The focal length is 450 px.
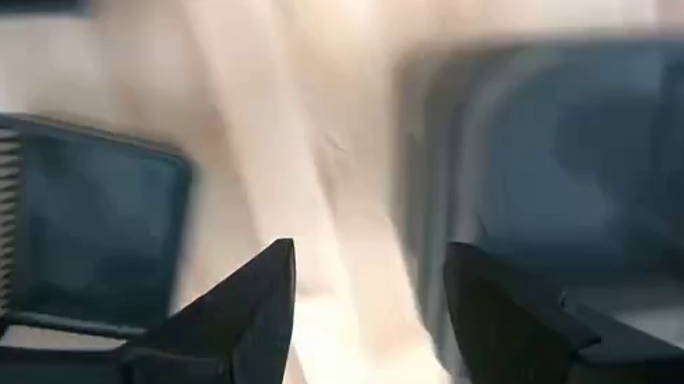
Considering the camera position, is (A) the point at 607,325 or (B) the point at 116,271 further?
(B) the point at 116,271

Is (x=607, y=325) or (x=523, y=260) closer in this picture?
(x=607, y=325)

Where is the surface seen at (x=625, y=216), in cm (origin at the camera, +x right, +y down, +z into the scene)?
(18.4, 1.6, 29.3)

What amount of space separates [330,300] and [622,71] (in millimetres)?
237

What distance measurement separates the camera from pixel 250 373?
0.224 ft

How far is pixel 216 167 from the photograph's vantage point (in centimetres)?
27.0

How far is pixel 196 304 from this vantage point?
72 mm

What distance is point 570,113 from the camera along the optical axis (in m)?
0.274

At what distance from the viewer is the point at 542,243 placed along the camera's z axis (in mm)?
288

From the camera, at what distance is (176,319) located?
0.067 m

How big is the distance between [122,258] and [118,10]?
144 mm

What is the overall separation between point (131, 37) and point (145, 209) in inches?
3.83

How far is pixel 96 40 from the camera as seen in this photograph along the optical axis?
22.9cm

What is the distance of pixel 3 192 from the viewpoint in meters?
0.226

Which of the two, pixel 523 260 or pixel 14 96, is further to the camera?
pixel 523 260

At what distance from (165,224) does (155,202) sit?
0.015 m

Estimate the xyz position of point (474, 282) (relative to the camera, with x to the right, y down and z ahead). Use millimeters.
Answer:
(25, 17, 86)

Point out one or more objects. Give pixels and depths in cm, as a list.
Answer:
- grey bin (585,162): 28.3 cm
- black basket (46,231): 25.6 cm
